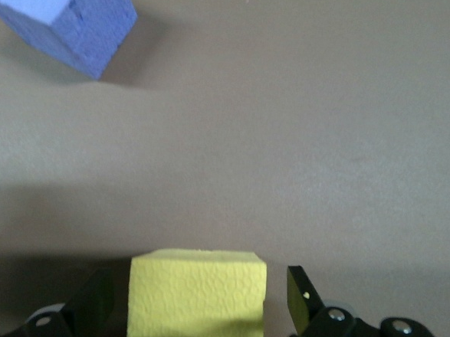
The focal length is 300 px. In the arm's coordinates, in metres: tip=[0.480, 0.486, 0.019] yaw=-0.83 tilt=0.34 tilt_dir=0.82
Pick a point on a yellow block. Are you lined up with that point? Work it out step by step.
Yellow block: at (192, 297)
Where the gripper would land: (200, 270)
Offset right in the picture: about -0.001 m
Offset up in the picture: about -0.007 m
Picture right, in the arm's axes = (cos(yaw), sin(yaw)) = (cos(-0.83), sin(-0.83)) = (0.675, -0.738)
Picture up, in the arm's axes = (-sin(yaw), cos(yaw)) = (0.738, 0.675)
Move = offset right * picture right + offset up * picture up = -0.001 * (0.675, -0.738) + (-0.007) * (0.738, 0.675) = (-0.006, -0.004) m
Target = tip + move = (0.480, 0.486) + (-0.006, -0.004) = (0.474, 0.482) m
Length of the move = sqrt((-0.006)^2 + (-0.004)^2) = 0.007 m
Lined up (within 0.02 m)? 0.007 < 0.02, so yes
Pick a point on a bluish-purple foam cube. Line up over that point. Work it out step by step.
Bluish-purple foam cube: at (76, 19)
Where the gripper would land: (200, 270)
Offset right in the picture: about -0.068 m
Offset up in the picture: about 0.141 m
Picture right, in the arm's axes = (cos(yaw), sin(yaw)) = (cos(-0.83), sin(-0.83)) = (0.675, -0.738)
Picture up, in the arm's axes = (-sin(yaw), cos(yaw)) = (0.738, 0.675)
Move = offset right * picture right + offset up * picture up = -0.068 * (0.675, -0.738) + 0.141 * (0.738, 0.675) = (0.058, 0.145) m
Target = tip + move = (0.480, 0.486) + (0.058, 0.145) = (0.538, 0.631) m
Length of the move = sqrt(0.058^2 + 0.145^2) = 0.156 m
Lined up before the move (within 0.02 m)? 0.156 >= 0.02, so no
